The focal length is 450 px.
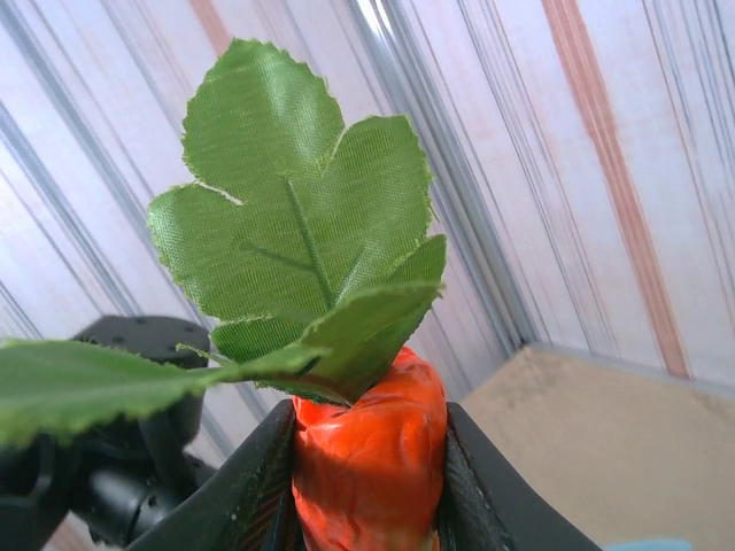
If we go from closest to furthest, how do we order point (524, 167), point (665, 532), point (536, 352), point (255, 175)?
point (255, 175), point (665, 532), point (524, 167), point (536, 352)

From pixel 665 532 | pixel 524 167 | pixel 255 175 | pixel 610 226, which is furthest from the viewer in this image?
pixel 524 167

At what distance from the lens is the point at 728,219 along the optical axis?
47.4cm

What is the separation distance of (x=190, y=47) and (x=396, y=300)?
70.0 centimetres

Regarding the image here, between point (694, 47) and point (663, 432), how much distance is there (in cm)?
42.4

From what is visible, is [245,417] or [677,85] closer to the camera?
[677,85]

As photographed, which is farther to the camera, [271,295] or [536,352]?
[536,352]

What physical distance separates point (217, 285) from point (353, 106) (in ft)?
2.379

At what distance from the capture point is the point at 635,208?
55.8cm

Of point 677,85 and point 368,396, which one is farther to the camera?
point 677,85

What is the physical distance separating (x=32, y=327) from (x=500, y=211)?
2.331 feet

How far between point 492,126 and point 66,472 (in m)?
0.659

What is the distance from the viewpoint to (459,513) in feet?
0.247

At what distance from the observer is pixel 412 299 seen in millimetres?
76

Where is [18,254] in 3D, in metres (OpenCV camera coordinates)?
(-0.440, -0.023, 0.570)

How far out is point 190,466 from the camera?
0.242 meters

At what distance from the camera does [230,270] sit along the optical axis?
0.074 meters

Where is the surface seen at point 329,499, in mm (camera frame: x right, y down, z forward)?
(-6, 41, 81)

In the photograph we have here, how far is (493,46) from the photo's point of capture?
0.608 m

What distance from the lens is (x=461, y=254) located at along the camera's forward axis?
2.759 feet

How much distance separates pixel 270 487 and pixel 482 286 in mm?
821

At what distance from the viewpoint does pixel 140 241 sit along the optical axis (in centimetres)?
62.7

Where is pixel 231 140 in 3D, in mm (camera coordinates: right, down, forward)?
(-22, -22, 73)
